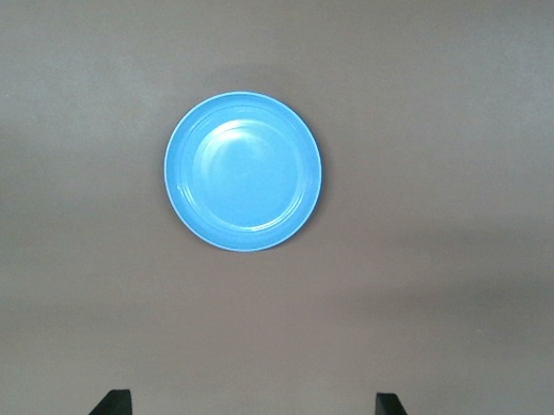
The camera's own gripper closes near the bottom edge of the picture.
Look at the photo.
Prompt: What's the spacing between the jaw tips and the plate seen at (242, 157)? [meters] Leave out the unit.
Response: 0.415

